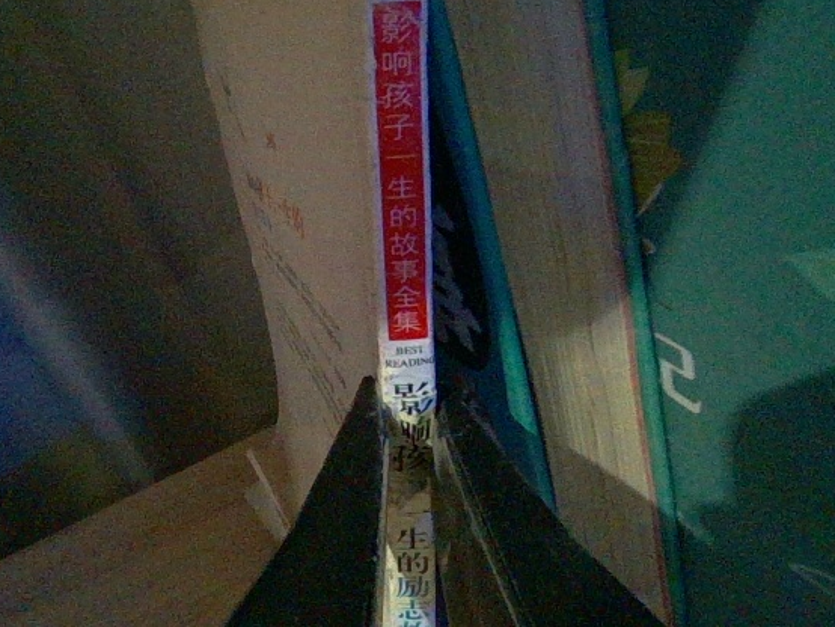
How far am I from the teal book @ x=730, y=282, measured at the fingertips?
around 5.3 cm

